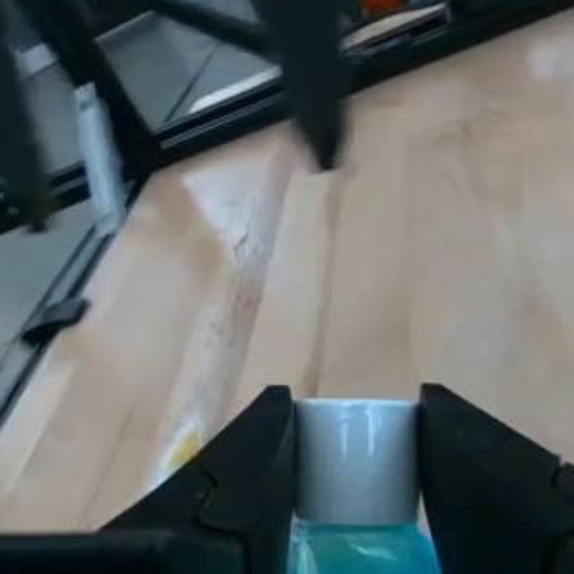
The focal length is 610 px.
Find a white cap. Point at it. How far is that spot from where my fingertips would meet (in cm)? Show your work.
Where the fingertips would meet: at (352, 409), depth ~ 10.9 cm
White cap: at (357, 455), depth ~ 9.3 cm
Forward = object depth - fingertip depth = 9.3 - 10.9 = -1.6 cm
Right of the fingertips ~ -0.1 cm
Down from the fingertips ~ 0.4 cm
Straight-line distance = sqrt(forward**2 + right**2 + down**2) = sqrt((-1.6)**2 + (-0.1)**2 + 0.4**2) = 1.7 cm
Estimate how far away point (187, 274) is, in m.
0.44
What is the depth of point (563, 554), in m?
0.06
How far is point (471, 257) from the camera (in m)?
0.32
